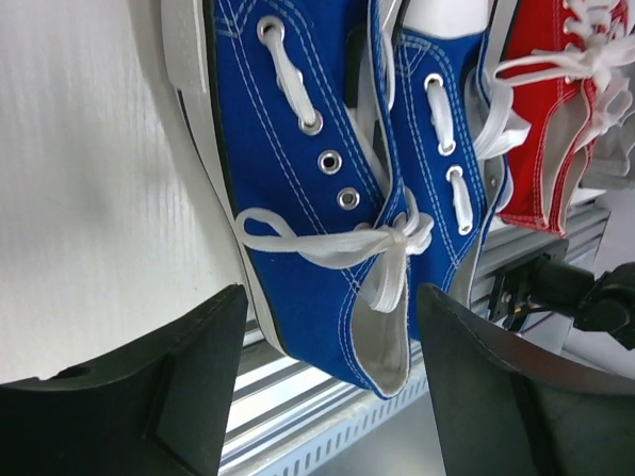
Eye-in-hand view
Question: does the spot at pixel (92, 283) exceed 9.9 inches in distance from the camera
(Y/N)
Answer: N

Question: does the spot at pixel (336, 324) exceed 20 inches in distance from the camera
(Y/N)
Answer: N

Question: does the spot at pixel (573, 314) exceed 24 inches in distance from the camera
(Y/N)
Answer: N

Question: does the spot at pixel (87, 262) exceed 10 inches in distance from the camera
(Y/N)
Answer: N

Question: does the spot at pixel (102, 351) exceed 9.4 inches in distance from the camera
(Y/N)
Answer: N

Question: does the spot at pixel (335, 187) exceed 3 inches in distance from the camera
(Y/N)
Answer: Y

